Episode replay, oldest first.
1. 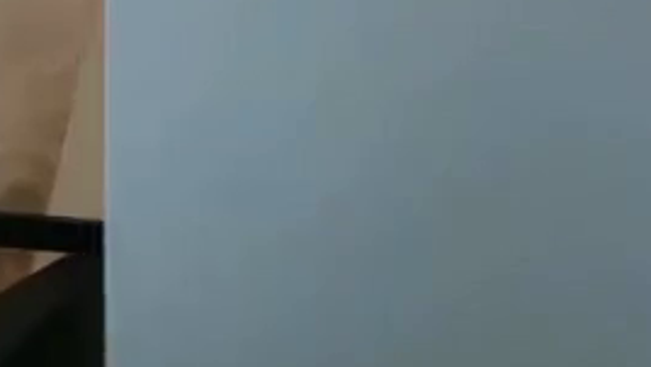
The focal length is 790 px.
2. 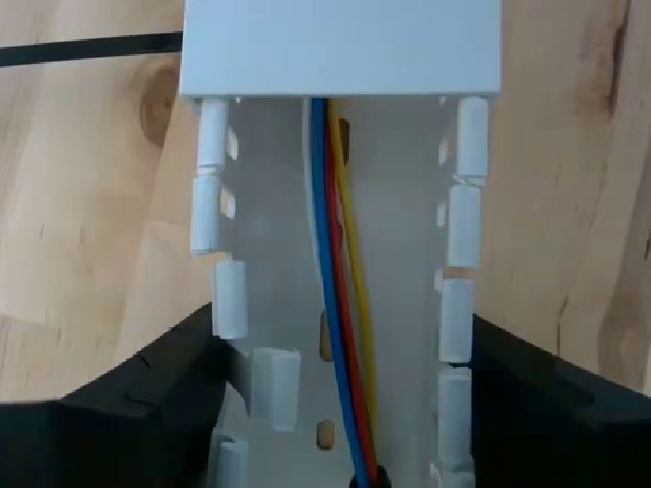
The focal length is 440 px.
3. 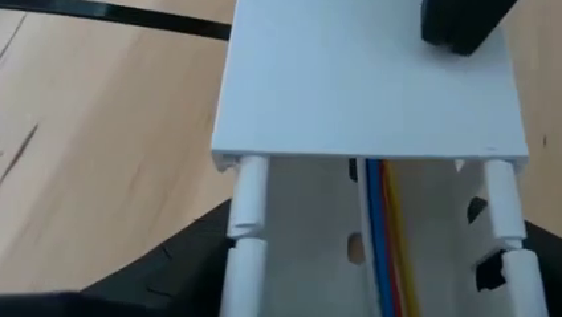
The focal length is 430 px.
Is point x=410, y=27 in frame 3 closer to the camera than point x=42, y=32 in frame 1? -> Yes.
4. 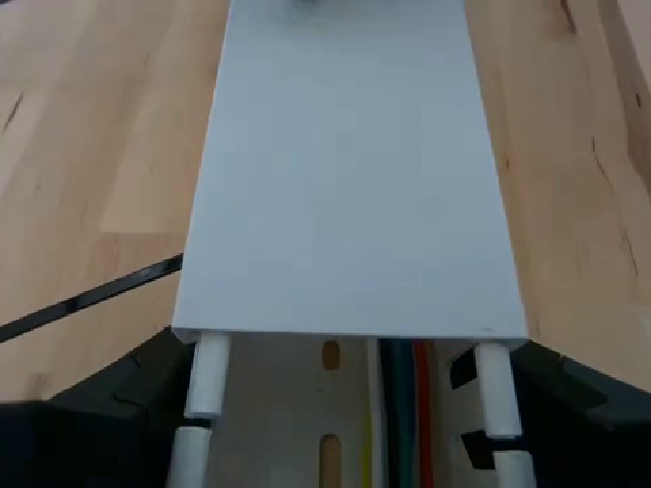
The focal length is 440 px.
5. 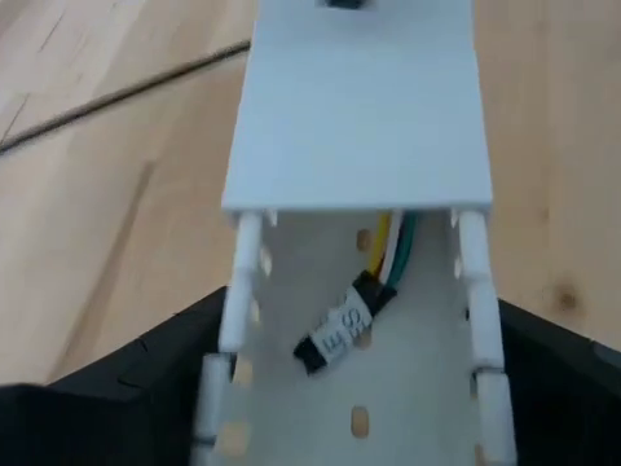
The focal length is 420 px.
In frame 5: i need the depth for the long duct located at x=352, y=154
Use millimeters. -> About 92 mm.
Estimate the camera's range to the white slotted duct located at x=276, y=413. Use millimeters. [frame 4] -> About 114 mm.
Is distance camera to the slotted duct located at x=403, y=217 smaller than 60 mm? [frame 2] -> No.
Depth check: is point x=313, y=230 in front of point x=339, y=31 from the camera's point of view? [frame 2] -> No.
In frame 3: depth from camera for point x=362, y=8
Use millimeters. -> About 91 mm.
